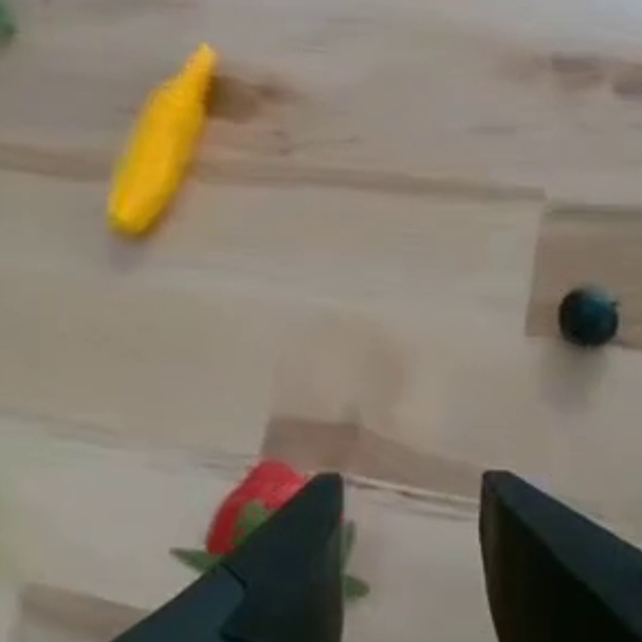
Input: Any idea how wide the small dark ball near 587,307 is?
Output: 1.4 cm.
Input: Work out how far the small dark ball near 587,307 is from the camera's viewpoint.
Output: 17.7 cm.
